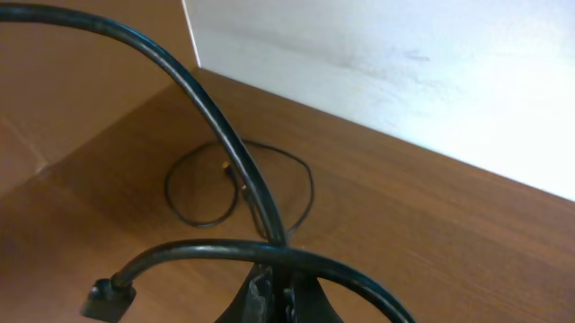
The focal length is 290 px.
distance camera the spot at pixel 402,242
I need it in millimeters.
445mm.

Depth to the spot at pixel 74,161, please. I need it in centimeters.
55.6cm.

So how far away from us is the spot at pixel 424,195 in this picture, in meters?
0.505m.

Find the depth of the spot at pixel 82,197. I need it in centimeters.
50.0cm.

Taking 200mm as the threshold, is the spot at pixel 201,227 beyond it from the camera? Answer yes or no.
Yes.

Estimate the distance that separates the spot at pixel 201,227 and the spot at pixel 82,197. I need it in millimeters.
226mm.

